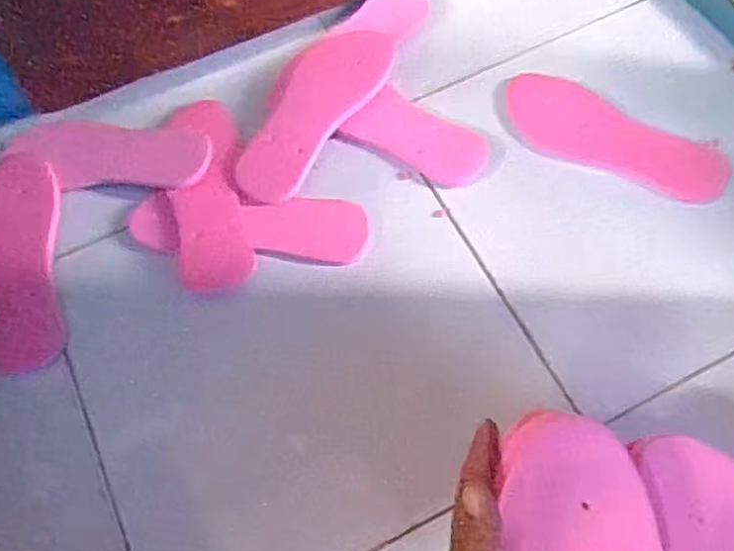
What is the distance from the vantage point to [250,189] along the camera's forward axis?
69.2 centimetres

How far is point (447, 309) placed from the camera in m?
0.66

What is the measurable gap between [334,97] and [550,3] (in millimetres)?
287

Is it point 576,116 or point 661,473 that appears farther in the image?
point 576,116

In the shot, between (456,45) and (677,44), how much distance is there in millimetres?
261

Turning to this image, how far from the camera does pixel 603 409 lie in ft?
1.96

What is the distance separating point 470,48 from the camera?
76.2 cm

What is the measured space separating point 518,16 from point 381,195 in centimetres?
28.3

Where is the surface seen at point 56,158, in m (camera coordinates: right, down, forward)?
(-0.334, -0.126, 0.718)

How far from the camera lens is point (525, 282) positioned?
650 millimetres

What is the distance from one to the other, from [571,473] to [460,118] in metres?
0.44

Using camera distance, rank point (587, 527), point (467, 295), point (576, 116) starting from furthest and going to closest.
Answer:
1. point (576, 116)
2. point (467, 295)
3. point (587, 527)

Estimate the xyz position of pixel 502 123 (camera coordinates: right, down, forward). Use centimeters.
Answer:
(14.8, -16.7, 72.9)

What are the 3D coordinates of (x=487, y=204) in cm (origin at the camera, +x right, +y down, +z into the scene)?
(12.4, -7.4, 68.7)

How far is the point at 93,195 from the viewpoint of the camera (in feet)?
2.30

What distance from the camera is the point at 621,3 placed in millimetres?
789

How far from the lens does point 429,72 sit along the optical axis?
749mm

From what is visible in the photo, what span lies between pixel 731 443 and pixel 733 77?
1.393ft

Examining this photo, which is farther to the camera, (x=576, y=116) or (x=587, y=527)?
(x=576, y=116)

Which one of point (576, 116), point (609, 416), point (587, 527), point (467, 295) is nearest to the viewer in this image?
point (587, 527)

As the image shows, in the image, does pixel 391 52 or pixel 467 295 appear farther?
pixel 391 52

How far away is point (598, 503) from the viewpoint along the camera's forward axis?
39.3 cm

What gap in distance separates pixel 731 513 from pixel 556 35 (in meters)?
0.56
